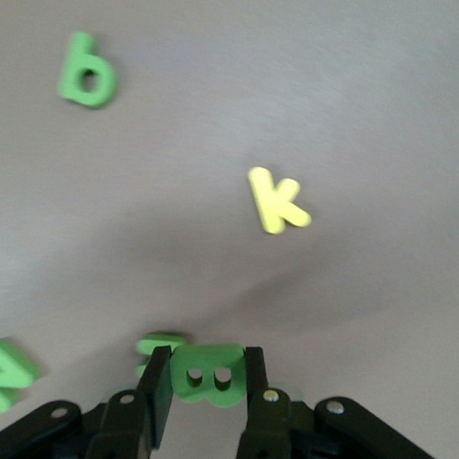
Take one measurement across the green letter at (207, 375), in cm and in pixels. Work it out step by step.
Real size ≈ 2.4 cm
Opposite edges: (207, 345), (208, 401)
Apparent size = √((208 − 207)² + (401 − 345)²) = 56 px
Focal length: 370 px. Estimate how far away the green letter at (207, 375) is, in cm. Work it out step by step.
Distance = focal length × real size / apparent size = 370 × 2.4 / 56 = 15.9 cm
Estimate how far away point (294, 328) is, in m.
0.192
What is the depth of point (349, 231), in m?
0.185
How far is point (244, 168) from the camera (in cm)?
18.3
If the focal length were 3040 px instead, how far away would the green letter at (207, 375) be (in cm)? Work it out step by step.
Distance = focal length × real size / apparent size = 3040 × 2.4 / 56 = 130.3 cm
